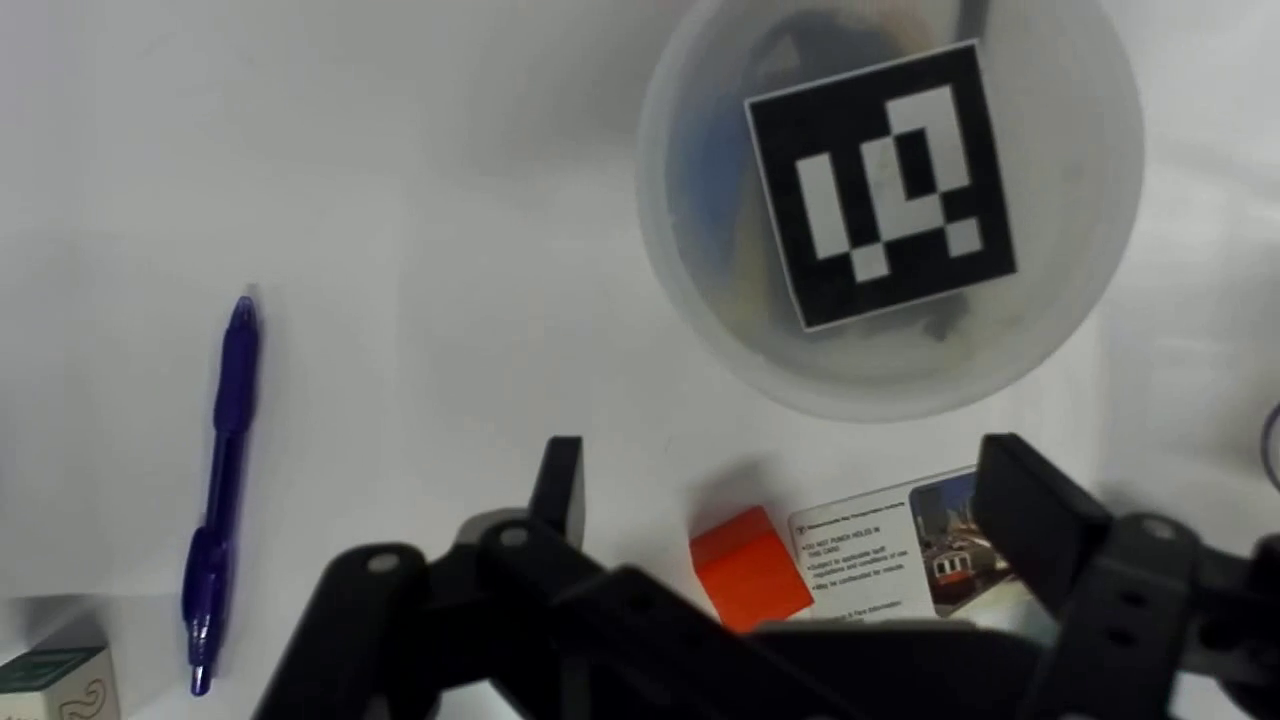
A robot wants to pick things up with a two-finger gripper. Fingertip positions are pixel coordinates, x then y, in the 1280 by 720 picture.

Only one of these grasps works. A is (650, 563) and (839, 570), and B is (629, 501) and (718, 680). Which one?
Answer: A

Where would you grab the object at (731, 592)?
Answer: [[671, 584], [818, 534]]

